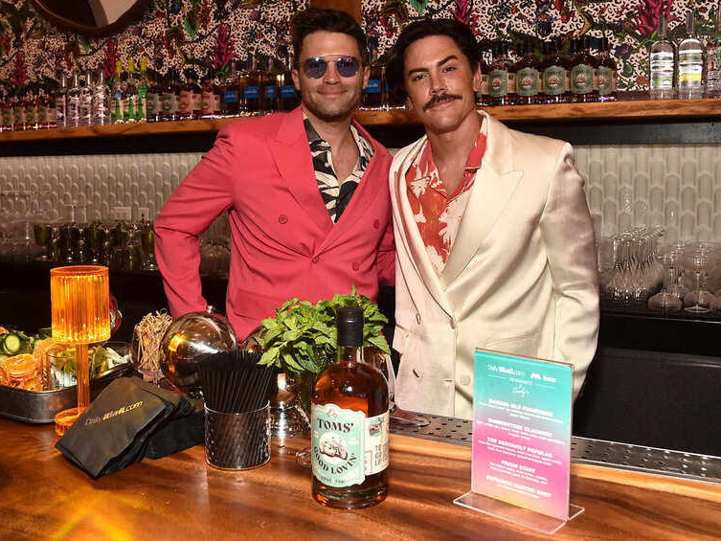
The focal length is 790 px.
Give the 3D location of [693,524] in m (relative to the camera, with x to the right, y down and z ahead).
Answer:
(0.44, 0.34, 1.04)

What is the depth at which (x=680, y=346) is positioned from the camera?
9.15 ft

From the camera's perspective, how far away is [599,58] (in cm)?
307

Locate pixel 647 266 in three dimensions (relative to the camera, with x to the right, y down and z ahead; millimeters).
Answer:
(1103, -15, 3007)

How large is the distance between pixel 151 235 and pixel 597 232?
7.53 ft

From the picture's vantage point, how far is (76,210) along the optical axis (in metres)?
4.74

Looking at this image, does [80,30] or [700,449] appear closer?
[700,449]

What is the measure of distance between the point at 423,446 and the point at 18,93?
4440mm

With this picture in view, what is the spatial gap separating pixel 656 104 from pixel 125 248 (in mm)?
2767

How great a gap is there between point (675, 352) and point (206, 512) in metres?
2.18

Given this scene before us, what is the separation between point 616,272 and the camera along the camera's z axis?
3022mm

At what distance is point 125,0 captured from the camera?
4.66 m

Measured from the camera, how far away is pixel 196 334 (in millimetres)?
1478

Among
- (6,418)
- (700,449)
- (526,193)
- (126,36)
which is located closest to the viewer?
(6,418)

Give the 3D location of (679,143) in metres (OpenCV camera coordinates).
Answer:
(1.26, -0.50, 3.10)

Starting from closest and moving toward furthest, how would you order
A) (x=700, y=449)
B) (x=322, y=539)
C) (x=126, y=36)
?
(x=322, y=539) → (x=700, y=449) → (x=126, y=36)

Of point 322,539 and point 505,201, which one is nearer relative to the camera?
point 322,539

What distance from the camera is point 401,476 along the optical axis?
1.21 m

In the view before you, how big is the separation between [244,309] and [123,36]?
2.83 metres

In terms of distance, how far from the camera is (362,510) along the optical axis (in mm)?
1098

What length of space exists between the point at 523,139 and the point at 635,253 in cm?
110

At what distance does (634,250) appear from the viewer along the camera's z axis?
2.98m
